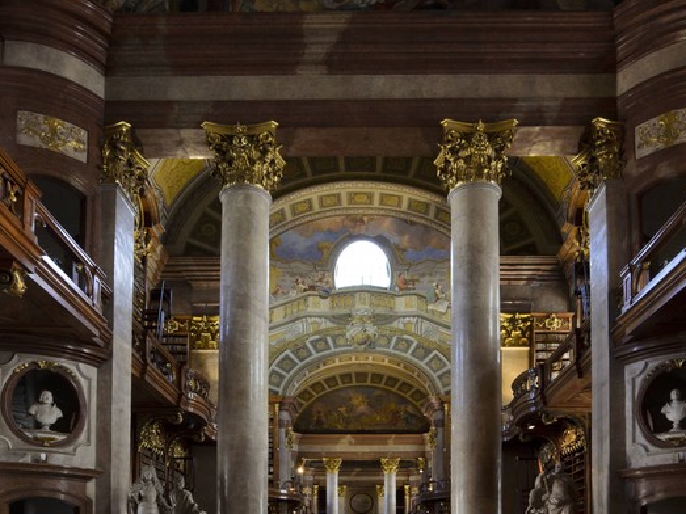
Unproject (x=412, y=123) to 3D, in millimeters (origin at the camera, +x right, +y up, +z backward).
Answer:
(1008, 1929, -18720)

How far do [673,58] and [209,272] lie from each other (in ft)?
46.0

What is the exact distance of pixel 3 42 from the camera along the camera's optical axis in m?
17.8

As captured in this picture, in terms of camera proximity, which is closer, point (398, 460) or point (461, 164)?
point (461, 164)

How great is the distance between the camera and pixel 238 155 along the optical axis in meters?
18.7

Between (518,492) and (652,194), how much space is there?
39.3 feet

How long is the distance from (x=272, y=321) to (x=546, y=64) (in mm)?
17898

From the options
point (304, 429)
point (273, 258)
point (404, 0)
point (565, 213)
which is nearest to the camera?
point (404, 0)

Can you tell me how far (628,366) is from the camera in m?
17.3

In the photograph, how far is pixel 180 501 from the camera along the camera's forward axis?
1856 centimetres

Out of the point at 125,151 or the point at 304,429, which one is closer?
the point at 125,151

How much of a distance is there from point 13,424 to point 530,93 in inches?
337

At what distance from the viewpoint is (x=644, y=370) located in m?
17.0

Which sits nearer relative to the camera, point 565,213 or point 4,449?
point 4,449

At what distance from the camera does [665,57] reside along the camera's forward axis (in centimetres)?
1778

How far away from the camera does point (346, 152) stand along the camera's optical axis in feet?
64.3

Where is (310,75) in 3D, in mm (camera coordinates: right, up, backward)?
(-477, 2645, -18843)

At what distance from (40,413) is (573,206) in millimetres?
10530

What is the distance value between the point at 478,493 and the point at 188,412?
9.05 metres

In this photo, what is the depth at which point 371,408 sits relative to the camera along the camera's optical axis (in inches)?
1996

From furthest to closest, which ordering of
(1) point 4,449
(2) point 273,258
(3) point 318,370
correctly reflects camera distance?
(3) point 318,370 > (2) point 273,258 > (1) point 4,449

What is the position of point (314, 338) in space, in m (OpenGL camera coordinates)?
(-0.83, -2.36, -37.17)

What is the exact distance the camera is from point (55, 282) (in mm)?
14510
